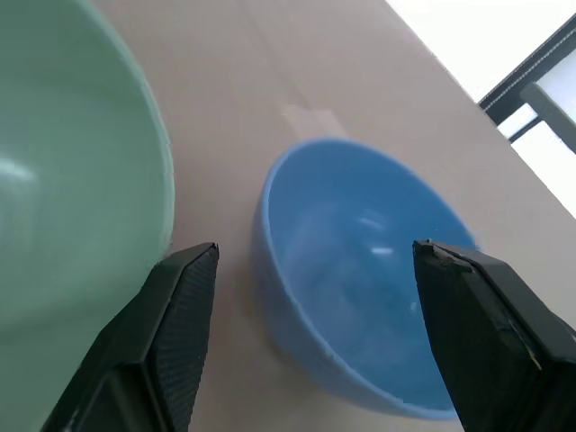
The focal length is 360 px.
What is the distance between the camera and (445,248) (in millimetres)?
88

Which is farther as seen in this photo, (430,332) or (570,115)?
(570,115)

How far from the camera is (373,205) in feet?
0.70

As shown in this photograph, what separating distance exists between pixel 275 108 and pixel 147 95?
0.18 metres

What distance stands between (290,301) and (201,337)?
40mm

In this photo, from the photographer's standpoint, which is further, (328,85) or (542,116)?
(542,116)

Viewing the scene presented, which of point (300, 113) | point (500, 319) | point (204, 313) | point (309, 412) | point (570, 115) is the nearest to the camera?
point (500, 319)

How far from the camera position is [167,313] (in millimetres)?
65

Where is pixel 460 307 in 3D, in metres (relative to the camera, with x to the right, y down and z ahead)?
(0.037, 0.019, 0.074)

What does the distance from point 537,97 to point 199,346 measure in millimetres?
906

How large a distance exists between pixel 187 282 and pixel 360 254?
0.15m

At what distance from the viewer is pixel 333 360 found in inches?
4.37

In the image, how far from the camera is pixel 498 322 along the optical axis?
63 millimetres

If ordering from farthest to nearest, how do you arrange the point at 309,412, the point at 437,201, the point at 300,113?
1. the point at 300,113
2. the point at 437,201
3. the point at 309,412

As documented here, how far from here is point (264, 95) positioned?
0.922 feet

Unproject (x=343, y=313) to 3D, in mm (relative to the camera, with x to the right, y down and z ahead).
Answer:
(32, 51, 187)

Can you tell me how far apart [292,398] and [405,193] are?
12.8cm

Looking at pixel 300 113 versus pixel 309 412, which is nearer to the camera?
pixel 309 412

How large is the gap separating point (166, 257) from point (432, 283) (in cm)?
6.6

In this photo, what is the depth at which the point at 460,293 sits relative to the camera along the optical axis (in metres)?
0.07

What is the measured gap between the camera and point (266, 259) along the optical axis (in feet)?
0.41

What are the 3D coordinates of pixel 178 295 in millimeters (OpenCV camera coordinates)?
(-21, 16, 70)

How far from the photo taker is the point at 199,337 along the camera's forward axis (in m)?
0.08
